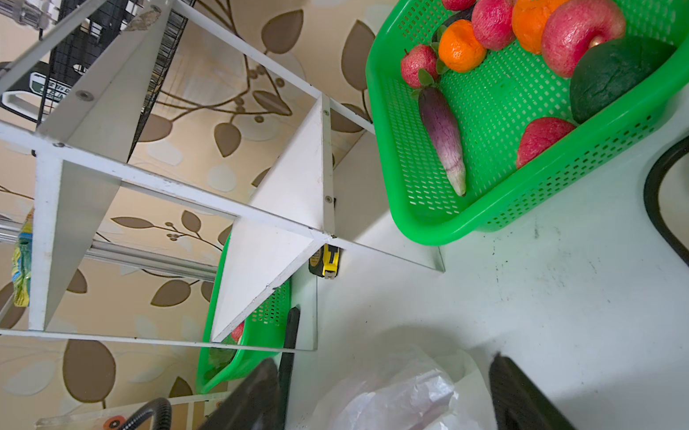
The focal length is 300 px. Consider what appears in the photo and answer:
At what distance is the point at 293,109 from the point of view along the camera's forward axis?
1.986 feet

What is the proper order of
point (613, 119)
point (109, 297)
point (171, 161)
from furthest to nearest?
point (109, 297) → point (171, 161) → point (613, 119)

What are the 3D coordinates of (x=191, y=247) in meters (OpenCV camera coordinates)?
(-0.423, 0.084, 0.916)

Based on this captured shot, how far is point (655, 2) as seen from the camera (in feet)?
0.566

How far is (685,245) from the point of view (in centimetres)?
16.4

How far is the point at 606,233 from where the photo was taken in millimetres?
209

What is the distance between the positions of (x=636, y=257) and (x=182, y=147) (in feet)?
2.406

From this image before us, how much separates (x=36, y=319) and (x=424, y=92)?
1.569ft

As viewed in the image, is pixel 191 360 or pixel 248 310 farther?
pixel 191 360

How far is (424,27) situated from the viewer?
43.3 centimetres

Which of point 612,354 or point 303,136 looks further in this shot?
point 303,136

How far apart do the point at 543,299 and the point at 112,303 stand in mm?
962

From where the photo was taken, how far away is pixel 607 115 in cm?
15.1

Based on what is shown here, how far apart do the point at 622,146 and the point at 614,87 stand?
4.7 cm

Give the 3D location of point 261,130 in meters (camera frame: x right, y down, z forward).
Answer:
(-0.165, -0.165, 0.638)

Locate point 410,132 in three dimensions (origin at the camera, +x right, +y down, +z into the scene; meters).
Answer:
(0.089, -0.103, 0.379)

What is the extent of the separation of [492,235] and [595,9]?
7.88 inches

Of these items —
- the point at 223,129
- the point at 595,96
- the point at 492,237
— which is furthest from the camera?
the point at 223,129

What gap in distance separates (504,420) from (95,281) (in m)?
1.017

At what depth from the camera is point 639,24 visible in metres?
0.195

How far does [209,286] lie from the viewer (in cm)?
99.1

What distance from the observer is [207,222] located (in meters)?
0.841

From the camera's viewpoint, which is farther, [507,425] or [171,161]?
[171,161]
